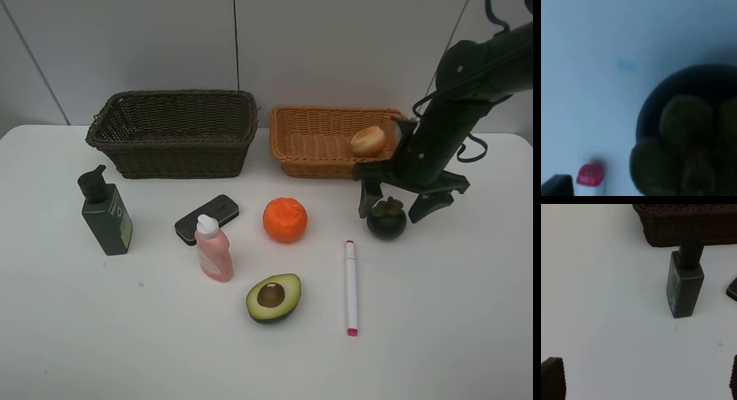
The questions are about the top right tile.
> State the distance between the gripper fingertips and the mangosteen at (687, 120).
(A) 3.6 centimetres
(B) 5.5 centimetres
A
